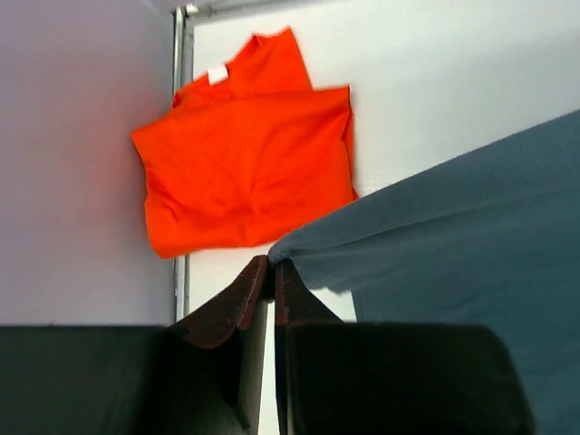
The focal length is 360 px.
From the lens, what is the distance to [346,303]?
1.263ft

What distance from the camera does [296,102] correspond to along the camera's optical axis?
378 millimetres

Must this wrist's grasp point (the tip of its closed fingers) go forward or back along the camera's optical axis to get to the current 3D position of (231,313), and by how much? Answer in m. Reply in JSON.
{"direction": "back", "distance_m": 0.063}

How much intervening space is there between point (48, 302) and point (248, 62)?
1.064ft

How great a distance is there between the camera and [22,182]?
1.006 feet

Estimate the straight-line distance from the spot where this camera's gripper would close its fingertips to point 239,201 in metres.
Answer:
0.262

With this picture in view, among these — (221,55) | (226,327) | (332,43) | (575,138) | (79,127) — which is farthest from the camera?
(221,55)

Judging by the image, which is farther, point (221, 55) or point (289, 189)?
point (221, 55)

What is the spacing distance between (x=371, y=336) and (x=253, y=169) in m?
0.374

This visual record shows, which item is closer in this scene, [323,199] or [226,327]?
[226,327]

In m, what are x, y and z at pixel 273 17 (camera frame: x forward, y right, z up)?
(0.417, -0.015, 0.244)

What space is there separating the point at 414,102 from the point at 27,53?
36.6cm

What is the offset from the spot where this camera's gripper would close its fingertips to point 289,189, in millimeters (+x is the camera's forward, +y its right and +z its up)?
(234, 9, 53)

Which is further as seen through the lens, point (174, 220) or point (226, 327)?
point (174, 220)

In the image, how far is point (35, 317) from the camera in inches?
12.64

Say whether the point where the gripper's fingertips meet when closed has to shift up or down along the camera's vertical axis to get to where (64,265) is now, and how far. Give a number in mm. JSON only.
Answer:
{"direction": "down", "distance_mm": 25}

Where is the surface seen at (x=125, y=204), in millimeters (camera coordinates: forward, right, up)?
(422, -192, 23)

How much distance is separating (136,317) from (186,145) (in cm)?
22.2

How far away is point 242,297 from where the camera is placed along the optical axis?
0.097 metres

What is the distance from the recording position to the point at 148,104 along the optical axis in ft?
1.490

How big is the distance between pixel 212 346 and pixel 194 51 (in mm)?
482

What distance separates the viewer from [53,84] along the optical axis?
331 mm

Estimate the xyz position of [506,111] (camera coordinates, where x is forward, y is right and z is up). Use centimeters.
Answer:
(33.9, 21.3, 10.8)

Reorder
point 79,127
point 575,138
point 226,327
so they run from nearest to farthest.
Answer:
point 226,327
point 575,138
point 79,127

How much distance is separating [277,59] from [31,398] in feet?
1.382

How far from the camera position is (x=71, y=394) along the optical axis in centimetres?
3.0

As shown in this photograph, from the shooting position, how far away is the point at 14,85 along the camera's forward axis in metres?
0.299
